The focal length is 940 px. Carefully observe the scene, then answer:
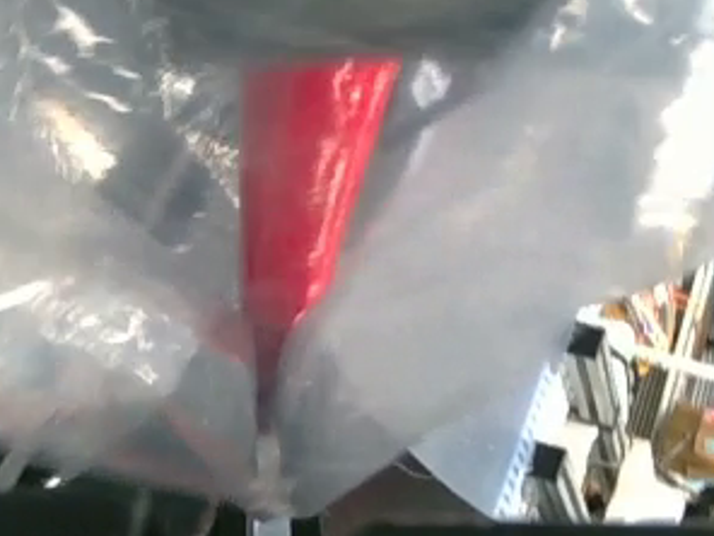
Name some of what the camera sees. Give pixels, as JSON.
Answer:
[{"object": "red strip", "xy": [312, 172]}]

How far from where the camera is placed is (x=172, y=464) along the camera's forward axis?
0.086 m

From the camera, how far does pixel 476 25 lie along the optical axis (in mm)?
95

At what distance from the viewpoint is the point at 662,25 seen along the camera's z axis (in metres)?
0.103

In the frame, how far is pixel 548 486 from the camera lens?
0.768 m

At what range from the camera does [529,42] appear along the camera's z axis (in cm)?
9.8

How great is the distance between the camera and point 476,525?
0.035 meters
